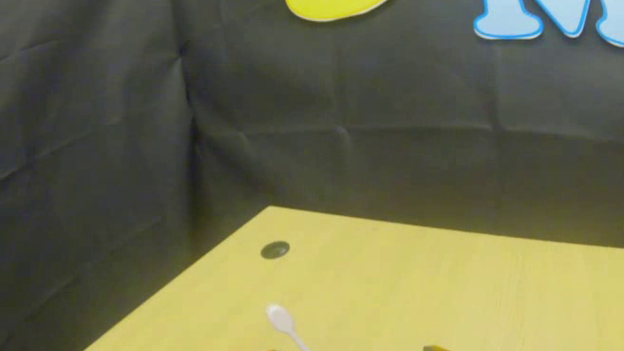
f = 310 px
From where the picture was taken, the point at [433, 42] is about 18 inches away.
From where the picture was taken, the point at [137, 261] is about 30 inches away.
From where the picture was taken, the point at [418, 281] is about 15 inches away.
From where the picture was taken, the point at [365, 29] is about 21 inches away.
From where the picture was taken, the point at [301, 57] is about 25 inches away.
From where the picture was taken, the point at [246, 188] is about 34 inches away.
